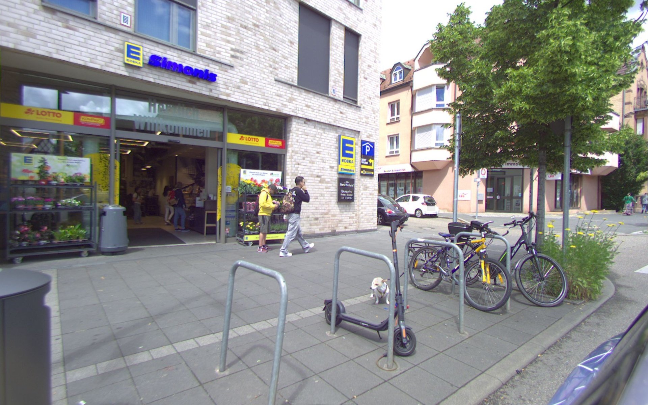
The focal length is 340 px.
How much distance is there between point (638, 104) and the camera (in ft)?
93.4

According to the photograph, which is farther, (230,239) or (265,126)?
(265,126)

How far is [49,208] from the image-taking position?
6.43 metres

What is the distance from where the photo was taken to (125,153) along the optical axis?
17.4 metres

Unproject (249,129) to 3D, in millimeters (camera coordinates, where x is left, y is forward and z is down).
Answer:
(2439, 11685, -2333)

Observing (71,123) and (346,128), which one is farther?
(346,128)

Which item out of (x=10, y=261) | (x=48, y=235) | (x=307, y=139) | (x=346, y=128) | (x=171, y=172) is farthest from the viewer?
(x=171, y=172)

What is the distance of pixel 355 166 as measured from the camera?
12.0 metres

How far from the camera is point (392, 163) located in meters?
28.5

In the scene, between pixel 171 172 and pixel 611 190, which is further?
pixel 611 190

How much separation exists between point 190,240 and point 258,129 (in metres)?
4.53

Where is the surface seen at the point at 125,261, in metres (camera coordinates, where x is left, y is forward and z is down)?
(3.77, 6.51, 1.18)

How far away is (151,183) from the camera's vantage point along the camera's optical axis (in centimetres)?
2154

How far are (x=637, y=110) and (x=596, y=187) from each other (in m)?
7.85

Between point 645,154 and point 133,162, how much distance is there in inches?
1470

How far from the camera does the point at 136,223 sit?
1398 cm

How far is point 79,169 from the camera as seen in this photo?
7.09 meters

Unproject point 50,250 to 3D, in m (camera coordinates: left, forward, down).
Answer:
(5.63, 7.00, 1.05)

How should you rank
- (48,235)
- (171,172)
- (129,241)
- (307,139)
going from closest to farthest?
(48,235) < (129,241) < (307,139) < (171,172)

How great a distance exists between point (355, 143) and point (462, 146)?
5.26 m

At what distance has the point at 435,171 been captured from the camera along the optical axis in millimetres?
24998

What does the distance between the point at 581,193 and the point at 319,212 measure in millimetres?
25749

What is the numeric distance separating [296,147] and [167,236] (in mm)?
4690
